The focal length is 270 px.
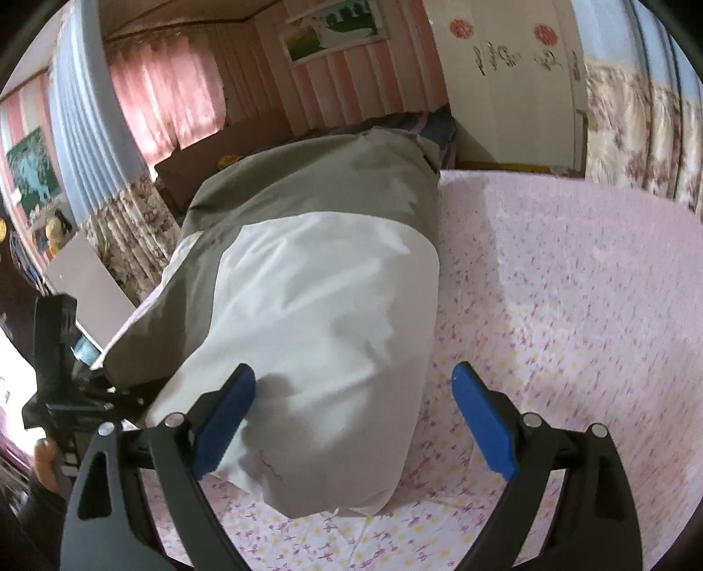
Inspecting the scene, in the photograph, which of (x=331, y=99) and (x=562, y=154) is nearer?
(x=562, y=154)

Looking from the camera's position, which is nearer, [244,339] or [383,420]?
[383,420]

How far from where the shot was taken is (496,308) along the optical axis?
194mm

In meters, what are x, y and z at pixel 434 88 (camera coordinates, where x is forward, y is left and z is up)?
(2.224, -0.879, 2.159)

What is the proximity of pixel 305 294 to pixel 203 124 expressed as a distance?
3.037m

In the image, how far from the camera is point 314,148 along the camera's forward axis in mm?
274

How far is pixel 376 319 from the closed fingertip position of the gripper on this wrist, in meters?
0.024

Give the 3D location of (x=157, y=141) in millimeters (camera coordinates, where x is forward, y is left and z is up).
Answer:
(1721, 1807, 1364)

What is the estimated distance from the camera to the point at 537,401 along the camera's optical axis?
0.425ft

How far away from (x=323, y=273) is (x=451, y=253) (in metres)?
0.158

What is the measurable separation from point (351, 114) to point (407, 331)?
11.221 ft

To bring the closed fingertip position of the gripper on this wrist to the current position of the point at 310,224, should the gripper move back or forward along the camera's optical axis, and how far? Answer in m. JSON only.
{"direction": "forward", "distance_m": 0.053}

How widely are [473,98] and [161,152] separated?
2.858 meters

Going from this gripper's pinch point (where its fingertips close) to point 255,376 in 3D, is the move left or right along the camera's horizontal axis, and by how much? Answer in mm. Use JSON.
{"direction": "left", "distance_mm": 47}

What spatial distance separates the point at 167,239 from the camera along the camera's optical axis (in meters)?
1.068

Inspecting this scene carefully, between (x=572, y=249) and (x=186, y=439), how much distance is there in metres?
0.331

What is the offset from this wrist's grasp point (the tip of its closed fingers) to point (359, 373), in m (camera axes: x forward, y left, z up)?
(-0.020, -0.002, 0.001)

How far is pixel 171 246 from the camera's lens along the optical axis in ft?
3.586

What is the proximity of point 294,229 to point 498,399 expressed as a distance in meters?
0.161

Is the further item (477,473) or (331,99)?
(331,99)

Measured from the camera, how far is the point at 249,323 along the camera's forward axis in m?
0.145

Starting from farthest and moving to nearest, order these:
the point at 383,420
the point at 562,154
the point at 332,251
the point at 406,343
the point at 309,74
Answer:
1. the point at 309,74
2. the point at 562,154
3. the point at 332,251
4. the point at 406,343
5. the point at 383,420

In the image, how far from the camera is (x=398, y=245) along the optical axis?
6.65 inches

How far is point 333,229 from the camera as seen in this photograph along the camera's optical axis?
0.587 feet

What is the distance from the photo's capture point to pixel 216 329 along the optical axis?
15.6cm

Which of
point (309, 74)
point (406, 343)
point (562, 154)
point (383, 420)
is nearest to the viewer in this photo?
point (383, 420)

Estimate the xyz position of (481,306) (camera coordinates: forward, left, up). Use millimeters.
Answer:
(200, -103, -14)
